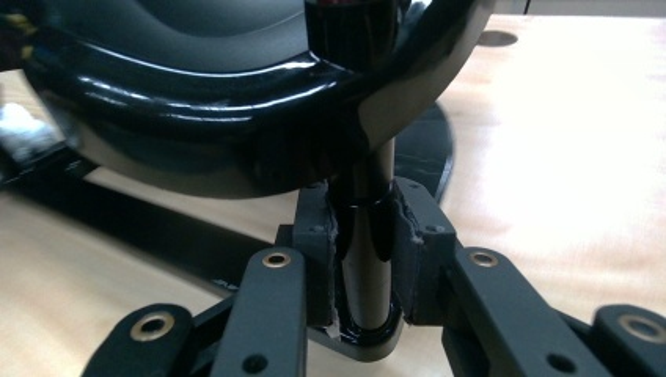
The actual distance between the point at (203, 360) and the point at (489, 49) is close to 36.5 centimeters.
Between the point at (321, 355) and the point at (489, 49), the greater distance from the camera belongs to the point at (489, 49).
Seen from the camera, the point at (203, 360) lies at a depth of 5.9 centimeters.
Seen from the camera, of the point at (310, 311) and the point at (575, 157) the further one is the point at (575, 157).
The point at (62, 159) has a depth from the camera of 26.0 centimeters.
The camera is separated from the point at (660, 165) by 18.8 centimeters.
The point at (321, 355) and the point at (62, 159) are 26.2 centimeters apart.
